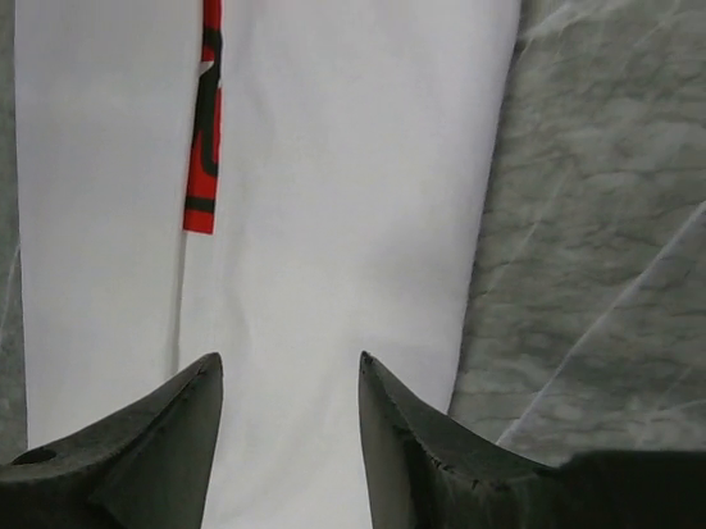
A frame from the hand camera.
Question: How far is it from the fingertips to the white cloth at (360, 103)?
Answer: It's 11.9 centimetres.

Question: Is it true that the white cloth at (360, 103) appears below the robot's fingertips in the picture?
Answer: No.

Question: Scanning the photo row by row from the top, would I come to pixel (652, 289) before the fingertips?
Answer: Yes.

